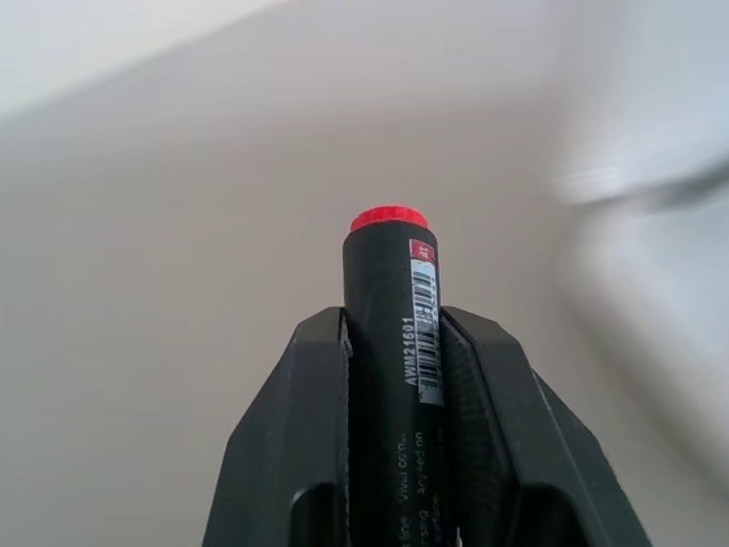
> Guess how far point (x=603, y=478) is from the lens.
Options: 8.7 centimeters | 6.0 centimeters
6.0 centimeters
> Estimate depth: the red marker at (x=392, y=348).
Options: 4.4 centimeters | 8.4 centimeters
8.4 centimeters
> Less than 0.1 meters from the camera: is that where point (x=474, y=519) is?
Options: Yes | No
Yes
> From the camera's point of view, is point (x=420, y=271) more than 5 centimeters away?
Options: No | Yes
Yes
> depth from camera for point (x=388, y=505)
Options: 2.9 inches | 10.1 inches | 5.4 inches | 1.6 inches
2.9 inches
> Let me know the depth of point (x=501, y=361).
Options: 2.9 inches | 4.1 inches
2.9 inches
